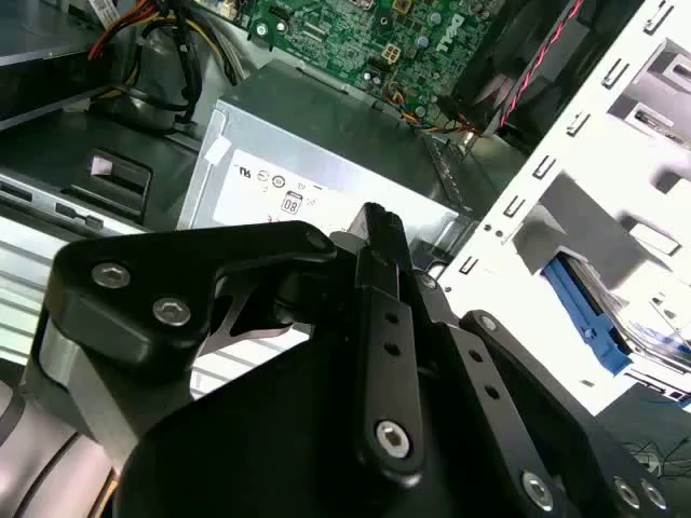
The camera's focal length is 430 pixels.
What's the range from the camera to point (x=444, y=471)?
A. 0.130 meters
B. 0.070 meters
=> B. 0.070 meters
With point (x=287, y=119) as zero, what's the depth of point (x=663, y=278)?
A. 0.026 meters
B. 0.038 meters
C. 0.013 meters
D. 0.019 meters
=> B. 0.038 meters
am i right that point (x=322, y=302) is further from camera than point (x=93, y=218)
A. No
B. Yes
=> A. No
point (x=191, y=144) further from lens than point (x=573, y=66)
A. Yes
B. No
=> A. Yes
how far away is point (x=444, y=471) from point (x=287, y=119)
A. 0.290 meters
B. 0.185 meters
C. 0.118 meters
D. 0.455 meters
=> B. 0.185 meters
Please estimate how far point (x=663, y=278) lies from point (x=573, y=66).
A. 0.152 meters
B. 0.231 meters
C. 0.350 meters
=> A. 0.152 meters
